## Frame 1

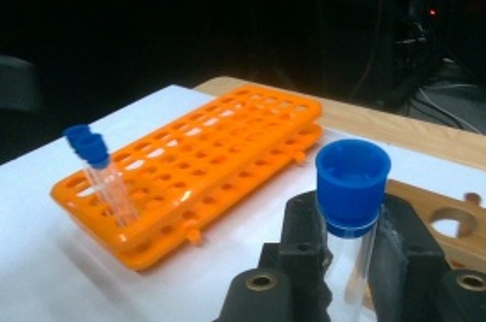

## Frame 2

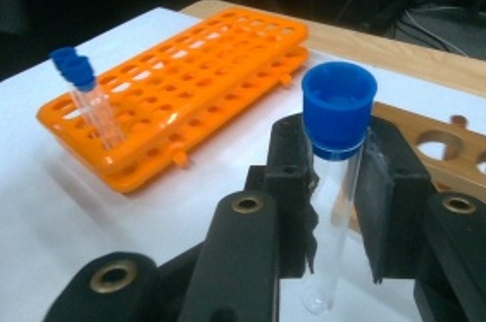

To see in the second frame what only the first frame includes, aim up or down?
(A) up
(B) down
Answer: A
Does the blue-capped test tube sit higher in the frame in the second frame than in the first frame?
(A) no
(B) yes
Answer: B
